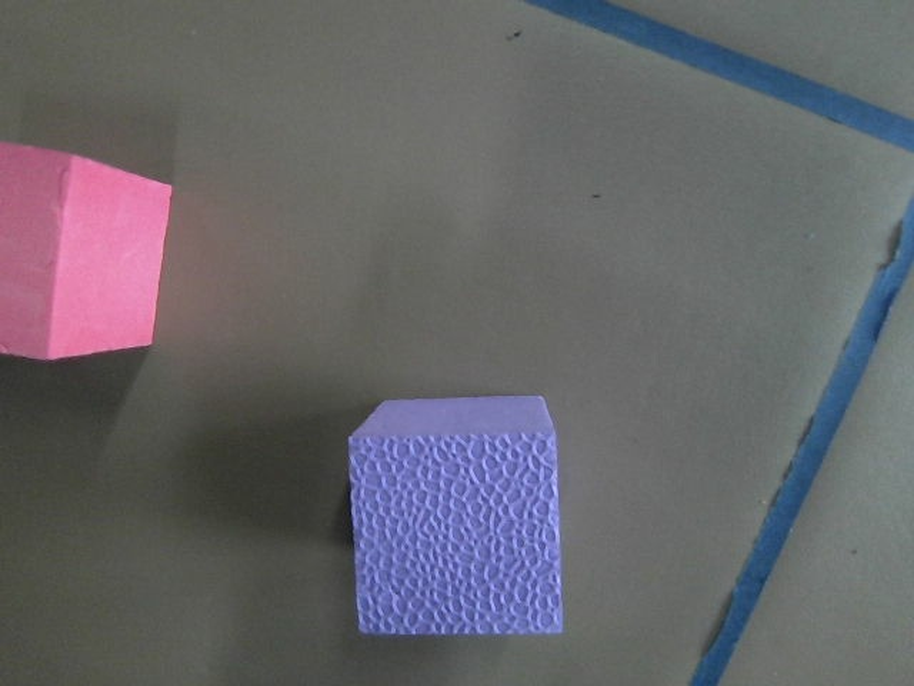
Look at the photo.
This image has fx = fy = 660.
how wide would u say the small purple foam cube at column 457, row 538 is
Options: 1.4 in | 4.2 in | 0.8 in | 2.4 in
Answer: 2.4 in
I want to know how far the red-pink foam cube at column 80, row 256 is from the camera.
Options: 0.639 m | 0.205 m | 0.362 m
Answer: 0.205 m
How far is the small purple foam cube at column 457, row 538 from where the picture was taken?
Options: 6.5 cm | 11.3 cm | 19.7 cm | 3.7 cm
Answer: 19.7 cm
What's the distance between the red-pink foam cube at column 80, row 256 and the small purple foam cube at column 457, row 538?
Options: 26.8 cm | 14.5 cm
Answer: 14.5 cm
